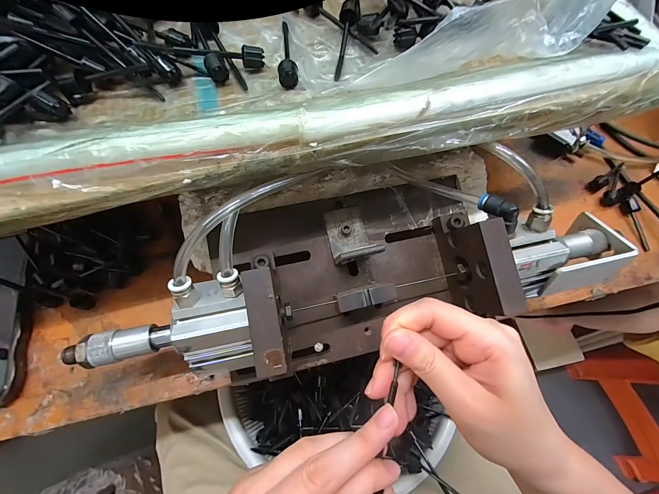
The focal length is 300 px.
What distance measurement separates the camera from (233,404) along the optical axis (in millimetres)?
421

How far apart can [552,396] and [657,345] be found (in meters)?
0.547

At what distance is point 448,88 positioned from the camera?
8.15 inches

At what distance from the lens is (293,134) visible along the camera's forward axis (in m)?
0.191

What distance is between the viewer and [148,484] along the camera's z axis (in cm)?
45.6

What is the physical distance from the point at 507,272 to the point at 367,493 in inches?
6.55

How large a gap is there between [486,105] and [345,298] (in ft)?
0.585

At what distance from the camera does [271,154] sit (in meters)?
0.194

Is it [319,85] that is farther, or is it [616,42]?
[616,42]

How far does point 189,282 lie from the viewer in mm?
200

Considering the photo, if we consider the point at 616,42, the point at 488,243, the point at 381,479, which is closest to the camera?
the point at 381,479

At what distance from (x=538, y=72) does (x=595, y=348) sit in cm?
96.4

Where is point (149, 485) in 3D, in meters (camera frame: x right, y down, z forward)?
(-0.278, 0.368, 0.456)

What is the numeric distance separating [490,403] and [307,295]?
159 mm

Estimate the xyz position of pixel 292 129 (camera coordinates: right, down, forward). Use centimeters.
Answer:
(-2.4, -7.5, 18.9)

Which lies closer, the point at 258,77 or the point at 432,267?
the point at 258,77

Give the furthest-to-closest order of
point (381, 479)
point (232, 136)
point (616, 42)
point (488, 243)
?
1. point (616, 42)
2. point (488, 243)
3. point (232, 136)
4. point (381, 479)

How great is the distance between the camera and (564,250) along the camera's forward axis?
225 millimetres

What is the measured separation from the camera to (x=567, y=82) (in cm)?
22.5

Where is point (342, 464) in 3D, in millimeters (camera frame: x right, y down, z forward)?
(6, 109, 148)

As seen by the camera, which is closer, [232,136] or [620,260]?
[232,136]

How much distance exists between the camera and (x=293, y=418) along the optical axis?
40.2 centimetres

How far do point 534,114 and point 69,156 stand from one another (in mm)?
317
